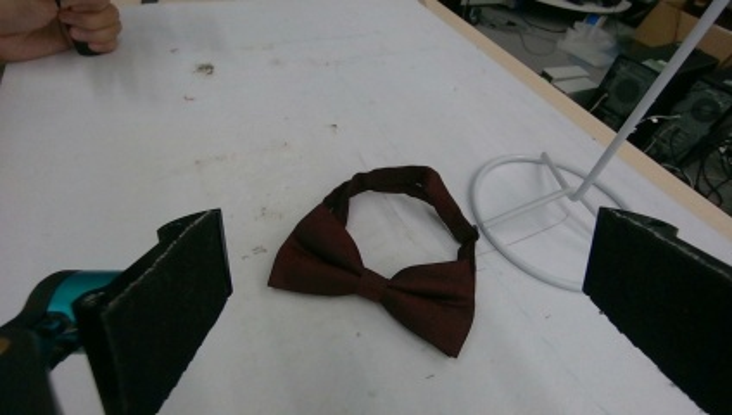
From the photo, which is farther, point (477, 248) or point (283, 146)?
point (283, 146)

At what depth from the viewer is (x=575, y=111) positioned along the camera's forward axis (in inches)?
17.51

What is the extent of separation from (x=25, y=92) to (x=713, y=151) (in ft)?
6.67

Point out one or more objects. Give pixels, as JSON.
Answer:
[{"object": "bow tie", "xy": [385, 268]}]

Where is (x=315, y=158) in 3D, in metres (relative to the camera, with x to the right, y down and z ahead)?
(-0.041, -0.040, 0.308)

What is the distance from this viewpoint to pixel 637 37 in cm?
218.3

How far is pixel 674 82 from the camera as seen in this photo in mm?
1269

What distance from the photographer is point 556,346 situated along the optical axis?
0.722 ft

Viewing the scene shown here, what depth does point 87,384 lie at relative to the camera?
0.18m

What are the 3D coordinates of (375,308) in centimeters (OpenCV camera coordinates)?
(0.6, 6.0, 22.4)

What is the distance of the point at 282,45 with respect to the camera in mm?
435

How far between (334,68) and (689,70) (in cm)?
145.2

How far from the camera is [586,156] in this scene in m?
0.35

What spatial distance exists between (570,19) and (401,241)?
2914 millimetres

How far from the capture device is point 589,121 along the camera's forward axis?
0.43 m

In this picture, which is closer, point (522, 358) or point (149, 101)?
point (522, 358)

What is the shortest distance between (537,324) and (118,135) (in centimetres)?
33.9

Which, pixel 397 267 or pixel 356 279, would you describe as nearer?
pixel 356 279
